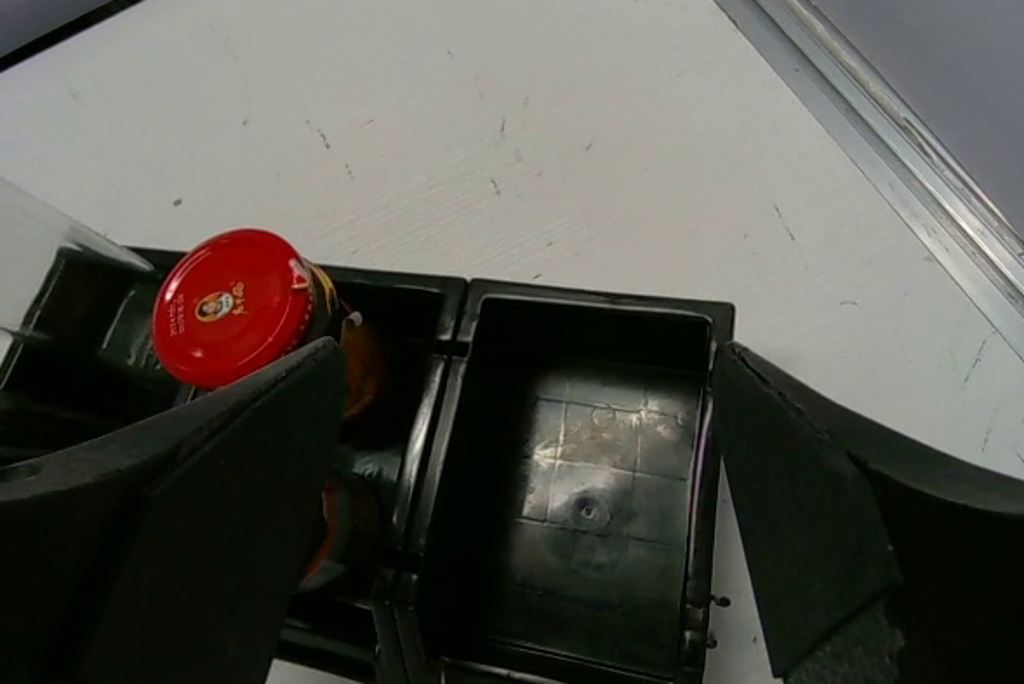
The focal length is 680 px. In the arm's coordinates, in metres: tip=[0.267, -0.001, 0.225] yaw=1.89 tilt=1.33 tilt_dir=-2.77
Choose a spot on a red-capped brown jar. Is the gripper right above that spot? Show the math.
Red-capped brown jar: pixel (240, 301)
Where the gripper would land: (630, 492)
Error right in the picture ≈ -0.132 m
Error up in the picture ≈ 0.054 m
Picture right, in the arm's axes = (cos(yaw), sin(yaw)) = (cos(1.89), sin(1.89)) = (-0.314, 0.949)
Picture up, in the arm's axes = (-sin(yaw), cos(yaw)) = (-0.949, -0.314)
Move = error right × picture right + error up × picture up = -0.132 × (-0.314, 0.949) + 0.054 × (-0.949, -0.314) = (-0.010, -0.142) m
Goal = tip + move = (0.267, -0.001) + (-0.010, -0.142) = (0.257, -0.143) m
Length of the move = √((-0.010)² + (-0.142)²) = 0.142 m
Lined up (within 0.02 m)? 0.142 ≥ 0.02, so no
